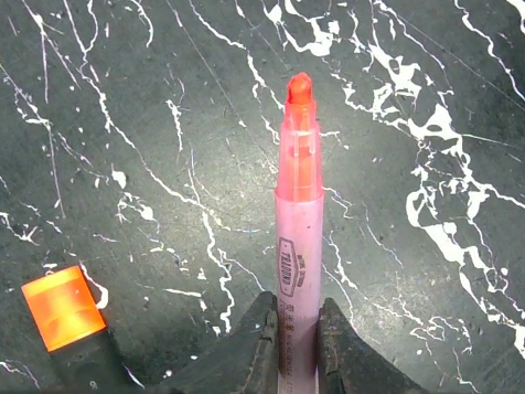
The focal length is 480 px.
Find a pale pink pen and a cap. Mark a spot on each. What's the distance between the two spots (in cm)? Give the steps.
Pale pink pen: at (299, 190), depth: about 10.2 cm
Cap: at (59, 298), depth: about 21.8 cm
Gap in the image plane: about 11.8 cm
Depth gap = 21.8 - 10.2 = 11.6 cm
Straight-line distance = sqrt(gap in the image plane^2 + depth gap^2) = sqrt(11.8^2 + 11.6^2) = 16.5 cm
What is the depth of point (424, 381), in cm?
26.9
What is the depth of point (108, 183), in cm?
24.0
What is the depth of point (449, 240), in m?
0.278
